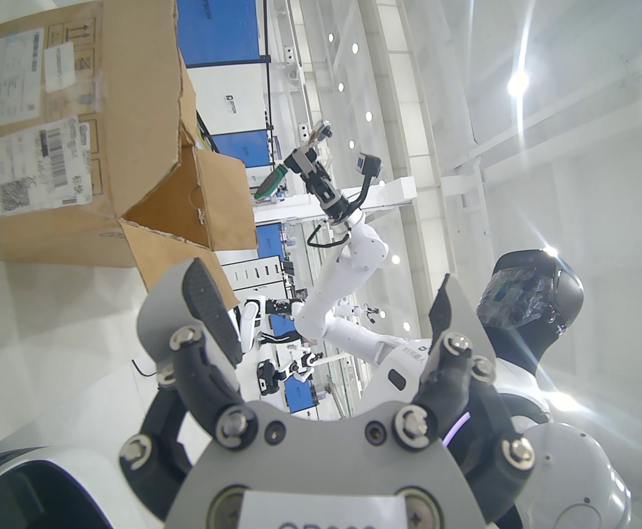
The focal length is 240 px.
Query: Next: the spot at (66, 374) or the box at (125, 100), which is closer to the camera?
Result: The box at (125, 100)
